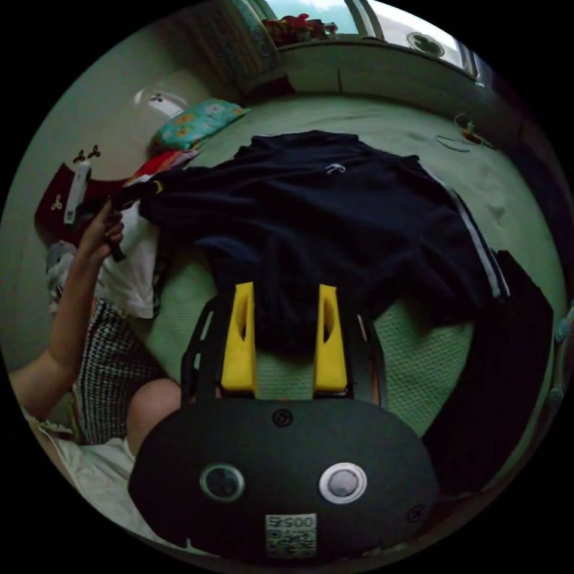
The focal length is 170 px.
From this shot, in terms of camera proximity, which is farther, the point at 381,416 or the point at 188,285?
the point at 188,285

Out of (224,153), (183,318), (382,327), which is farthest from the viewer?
(224,153)

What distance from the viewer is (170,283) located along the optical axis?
1.148 ft

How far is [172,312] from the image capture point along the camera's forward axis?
0.322 m

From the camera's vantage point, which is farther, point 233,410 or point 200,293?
point 200,293

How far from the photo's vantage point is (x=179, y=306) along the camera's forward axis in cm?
31.9

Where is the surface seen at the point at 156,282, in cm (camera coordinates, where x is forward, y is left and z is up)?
(32.8, 31.6, 2.1)

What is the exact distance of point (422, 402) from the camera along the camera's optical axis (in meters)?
0.147

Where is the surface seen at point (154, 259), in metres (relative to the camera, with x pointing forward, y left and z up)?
(0.312, 0.310, 0.074)

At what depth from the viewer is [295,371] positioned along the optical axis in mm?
221

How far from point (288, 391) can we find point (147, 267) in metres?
0.388

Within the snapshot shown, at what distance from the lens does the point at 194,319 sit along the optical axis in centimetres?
29.5

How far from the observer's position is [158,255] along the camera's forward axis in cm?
32.6

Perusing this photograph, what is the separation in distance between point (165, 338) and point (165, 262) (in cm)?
18.2

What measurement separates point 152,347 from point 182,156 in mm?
885

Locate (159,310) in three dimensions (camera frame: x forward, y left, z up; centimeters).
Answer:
(33.4, 31.3, -4.6)

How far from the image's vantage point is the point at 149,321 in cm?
34.2

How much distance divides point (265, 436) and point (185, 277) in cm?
38.2

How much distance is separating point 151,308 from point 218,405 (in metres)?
0.406

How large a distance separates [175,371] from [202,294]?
17.6 cm

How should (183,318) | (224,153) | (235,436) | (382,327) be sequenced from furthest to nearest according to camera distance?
(224,153)
(183,318)
(382,327)
(235,436)

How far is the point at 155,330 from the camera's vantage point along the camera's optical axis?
32.8cm

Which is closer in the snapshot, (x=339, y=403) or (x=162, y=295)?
(x=339, y=403)
